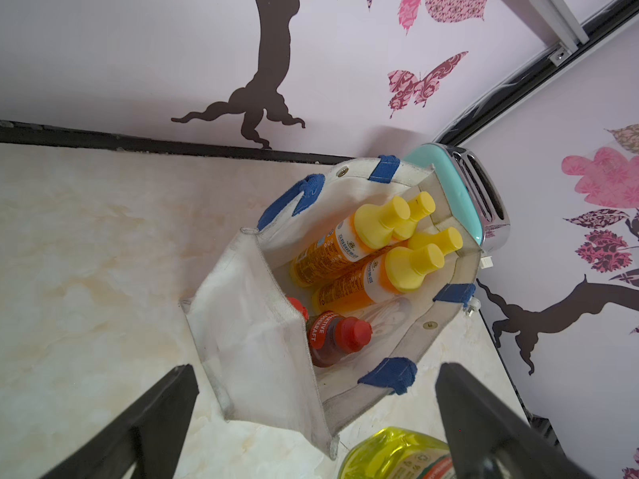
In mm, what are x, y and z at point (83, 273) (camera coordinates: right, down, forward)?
(-283, 38, 317)

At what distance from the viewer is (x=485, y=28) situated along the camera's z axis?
0.509 metres

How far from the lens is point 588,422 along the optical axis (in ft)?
2.164

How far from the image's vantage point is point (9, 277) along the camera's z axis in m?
0.282

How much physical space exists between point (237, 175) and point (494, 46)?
0.596 meters

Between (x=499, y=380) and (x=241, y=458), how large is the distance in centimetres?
63.9

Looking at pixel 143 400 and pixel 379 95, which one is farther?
pixel 379 95

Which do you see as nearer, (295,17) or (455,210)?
(295,17)

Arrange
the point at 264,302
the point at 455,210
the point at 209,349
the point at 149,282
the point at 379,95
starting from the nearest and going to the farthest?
the point at 264,302
the point at 209,349
the point at 149,282
the point at 455,210
the point at 379,95

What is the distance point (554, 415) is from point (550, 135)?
66.2 cm

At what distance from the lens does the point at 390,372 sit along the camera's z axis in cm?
23.1

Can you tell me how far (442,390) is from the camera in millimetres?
92

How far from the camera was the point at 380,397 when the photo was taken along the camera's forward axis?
0.205 meters

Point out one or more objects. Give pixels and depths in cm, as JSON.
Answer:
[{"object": "shopping bag", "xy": [256, 331], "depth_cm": 22.9}, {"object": "red bottle", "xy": [326, 336], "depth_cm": 27.1}]

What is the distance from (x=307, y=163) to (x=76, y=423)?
54.6 centimetres

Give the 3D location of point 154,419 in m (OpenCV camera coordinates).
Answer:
(-0.048, 0.049, 0.078)

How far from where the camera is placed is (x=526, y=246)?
0.720m

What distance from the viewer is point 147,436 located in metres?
0.076
